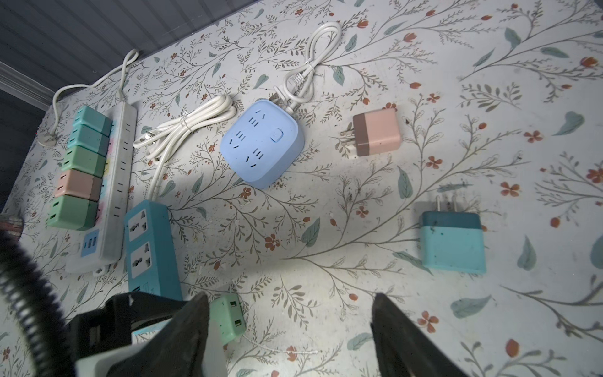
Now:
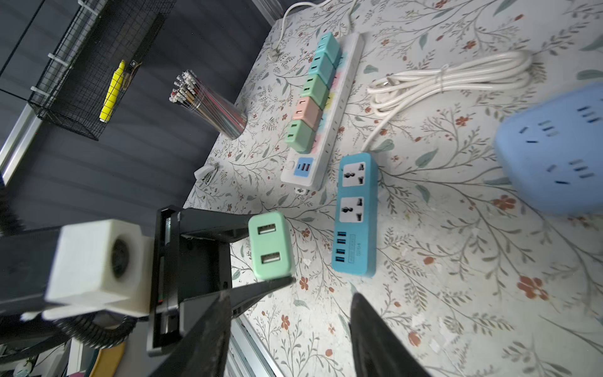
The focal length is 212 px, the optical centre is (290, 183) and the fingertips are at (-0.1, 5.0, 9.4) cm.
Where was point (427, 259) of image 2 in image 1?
[216, 265]
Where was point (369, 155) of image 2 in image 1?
[148, 201]
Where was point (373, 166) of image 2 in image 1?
[155, 208]
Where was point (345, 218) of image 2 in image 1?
[137, 272]
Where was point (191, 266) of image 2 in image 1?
out of view
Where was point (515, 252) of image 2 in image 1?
[258, 223]
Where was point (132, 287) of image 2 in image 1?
out of view
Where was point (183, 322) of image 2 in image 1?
out of view
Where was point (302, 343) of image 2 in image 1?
out of view
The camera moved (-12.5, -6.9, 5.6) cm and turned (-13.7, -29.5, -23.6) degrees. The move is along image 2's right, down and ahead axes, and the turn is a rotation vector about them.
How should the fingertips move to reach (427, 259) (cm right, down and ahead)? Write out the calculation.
In image 1: (216, 265)
Lens distortion: small
With the camera's turn undone = (216, 265) rotated by (13.7, 29.5, 23.6) degrees = (313, 197)
Parallax in x = 313 - 427 = -114 px
Pixels from centre = 313 - 290 = 23 px
Depth = (focal length × move right - pixels from centre × move ahead) / parallax = (212 × (-12.5) - 23 × 5.6) / (-114) = (-2650 - 128.8) / (-114) = -2778.8 / (-114) = 24.4 cm
Right of the camera ≈ 15.9 cm
Down from the camera ≈ 8.3 cm
From the fingertips = (right, down, depth) - fingertips = (15.9, 8.3, 24.4) - (-0.1, 5.0, 9.4) = (16.0, 3.3, 15.0) cm
Between the fingers? no
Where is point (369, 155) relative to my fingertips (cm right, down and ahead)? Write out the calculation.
In image 1: (148, 201)
Lens distortion: small
With the camera's turn undone = (148, 201) rotated by (13.7, 29.5, 23.6) degrees = (283, 122)
Parallax in x = 283 - 369 = -86 px
Pixels from centre = 283 - 290 = -7 px
Depth = (focal length × move right - pixels from centre × move ahead) / parallax = (212 × (-12.5) - (-7) × 5.6) / (-86) = (-2650 - (-39.2)) / (-86) = -2610.8 / (-86) = 30.4 cm
Right of the camera ≈ 11.4 cm
Down from the camera ≈ -3.8 cm
From the fingertips = (right, down, depth) - fingertips = (11.4, -3.8, 30.4) - (-0.1, 5.0, 9.4) = (11.5, -8.8, 21.0) cm
Between the fingers? no
